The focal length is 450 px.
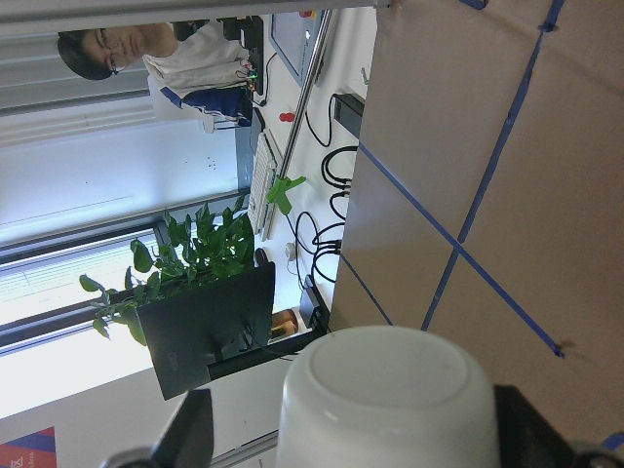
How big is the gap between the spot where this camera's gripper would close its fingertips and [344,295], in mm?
737

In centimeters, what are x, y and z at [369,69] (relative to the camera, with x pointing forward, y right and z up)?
(74.4, 9.0, 27.0)

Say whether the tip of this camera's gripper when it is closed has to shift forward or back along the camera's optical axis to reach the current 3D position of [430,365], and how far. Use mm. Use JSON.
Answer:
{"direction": "back", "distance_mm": 41}

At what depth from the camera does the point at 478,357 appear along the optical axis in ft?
1.854

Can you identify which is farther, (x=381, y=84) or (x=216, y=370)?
(x=216, y=370)

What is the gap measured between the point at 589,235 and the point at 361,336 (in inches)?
13.20

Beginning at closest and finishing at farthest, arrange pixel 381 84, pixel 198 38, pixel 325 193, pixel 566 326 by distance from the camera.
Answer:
pixel 566 326, pixel 381 84, pixel 325 193, pixel 198 38

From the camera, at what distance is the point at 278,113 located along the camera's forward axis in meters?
1.147

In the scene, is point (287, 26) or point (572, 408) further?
point (287, 26)

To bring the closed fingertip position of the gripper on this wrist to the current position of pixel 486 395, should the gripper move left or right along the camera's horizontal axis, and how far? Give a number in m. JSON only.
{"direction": "right", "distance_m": 0.031}

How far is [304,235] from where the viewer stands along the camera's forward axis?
120.5cm

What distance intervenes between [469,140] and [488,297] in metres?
0.179

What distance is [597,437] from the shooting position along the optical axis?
16.96 inches

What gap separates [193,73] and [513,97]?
1.283m

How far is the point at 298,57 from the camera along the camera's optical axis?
0.905 meters

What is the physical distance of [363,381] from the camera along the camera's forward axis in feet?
0.381

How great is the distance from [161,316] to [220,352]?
0.862 ft

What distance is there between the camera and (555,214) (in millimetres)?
410

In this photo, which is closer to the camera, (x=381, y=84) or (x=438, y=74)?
(x=438, y=74)

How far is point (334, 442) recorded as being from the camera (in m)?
0.110

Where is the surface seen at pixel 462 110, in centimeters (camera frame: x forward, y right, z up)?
(48.1, 15.7, 13.1)

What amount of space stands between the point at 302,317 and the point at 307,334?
0.429ft

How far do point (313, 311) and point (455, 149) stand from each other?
79.8 centimetres

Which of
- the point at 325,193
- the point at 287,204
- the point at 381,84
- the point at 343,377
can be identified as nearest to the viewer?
the point at 343,377

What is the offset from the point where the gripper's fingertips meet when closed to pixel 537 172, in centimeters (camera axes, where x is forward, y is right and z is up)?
(25.5, 19.3, 11.4)

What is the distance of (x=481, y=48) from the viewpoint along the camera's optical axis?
437 millimetres

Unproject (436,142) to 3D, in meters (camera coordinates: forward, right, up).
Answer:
(0.531, 0.143, 0.107)
